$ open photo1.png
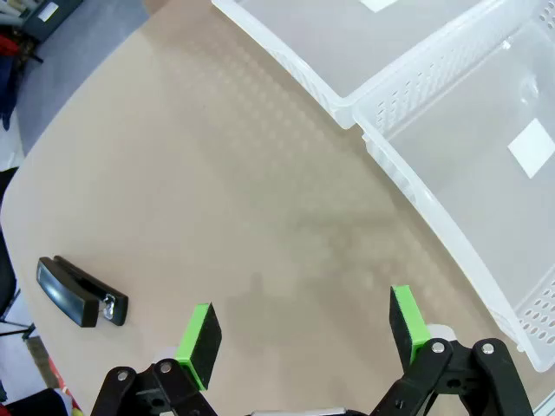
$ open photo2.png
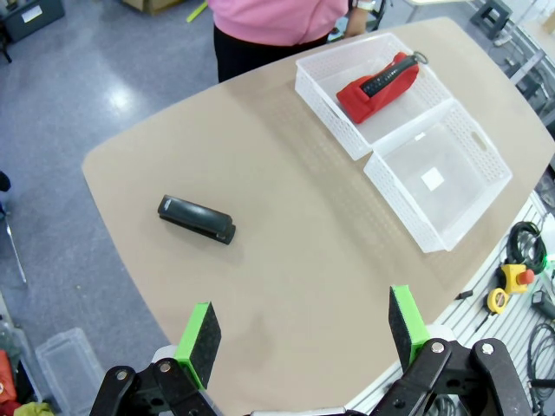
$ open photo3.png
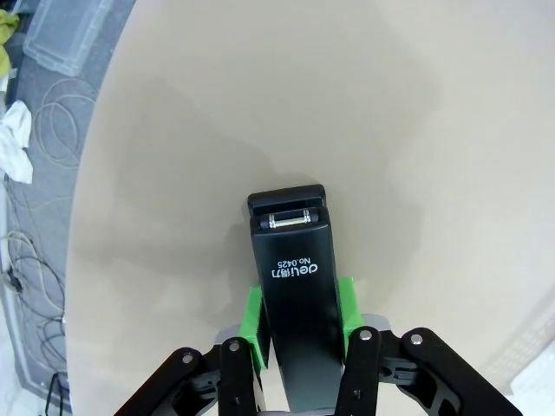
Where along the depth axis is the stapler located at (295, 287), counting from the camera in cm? 11.1
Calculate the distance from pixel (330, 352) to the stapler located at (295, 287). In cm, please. 3.5
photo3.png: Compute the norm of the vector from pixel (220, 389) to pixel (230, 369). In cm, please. 0.9
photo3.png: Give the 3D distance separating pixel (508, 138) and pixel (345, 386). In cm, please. 13.8
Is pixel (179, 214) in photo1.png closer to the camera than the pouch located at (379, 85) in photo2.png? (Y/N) Y
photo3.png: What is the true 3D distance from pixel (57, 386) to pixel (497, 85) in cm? 275.6
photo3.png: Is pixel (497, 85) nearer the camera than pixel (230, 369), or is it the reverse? pixel (230, 369)
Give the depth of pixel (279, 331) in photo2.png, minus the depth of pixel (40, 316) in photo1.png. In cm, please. 14.7
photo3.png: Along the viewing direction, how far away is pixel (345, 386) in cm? 8.0
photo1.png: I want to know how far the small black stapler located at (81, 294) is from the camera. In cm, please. 23.6
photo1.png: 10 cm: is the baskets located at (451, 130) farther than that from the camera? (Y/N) Y
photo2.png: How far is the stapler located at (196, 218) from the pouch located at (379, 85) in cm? 38.9
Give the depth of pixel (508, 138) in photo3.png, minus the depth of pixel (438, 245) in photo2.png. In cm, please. -35.0
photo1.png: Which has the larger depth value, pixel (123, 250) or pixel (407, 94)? pixel (123, 250)
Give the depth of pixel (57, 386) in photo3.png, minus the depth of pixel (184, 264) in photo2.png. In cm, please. 124.0
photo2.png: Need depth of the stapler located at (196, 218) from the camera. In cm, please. 43.3
